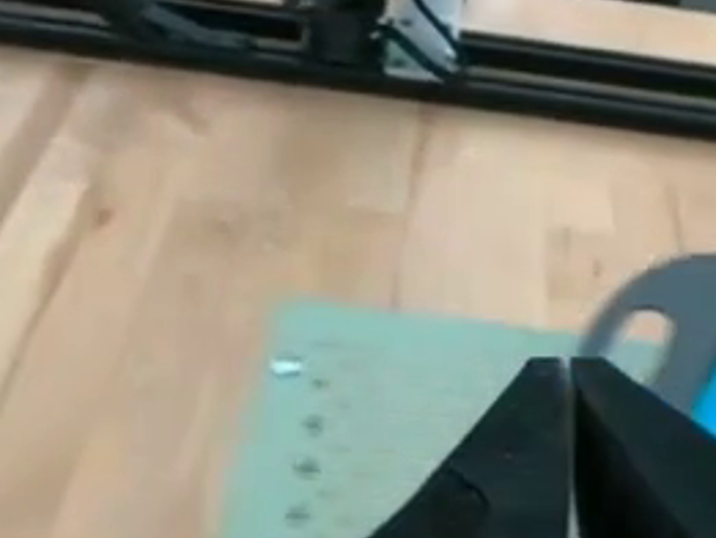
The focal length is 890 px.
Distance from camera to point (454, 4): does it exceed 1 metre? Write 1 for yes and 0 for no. 0
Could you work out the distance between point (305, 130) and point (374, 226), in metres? about 0.103 metres
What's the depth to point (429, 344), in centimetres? about 50.8 centimetres
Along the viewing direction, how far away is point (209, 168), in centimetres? about 59.7 centimetres
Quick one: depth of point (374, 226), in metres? about 0.568 metres
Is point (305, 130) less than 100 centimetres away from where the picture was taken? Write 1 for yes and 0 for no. 1
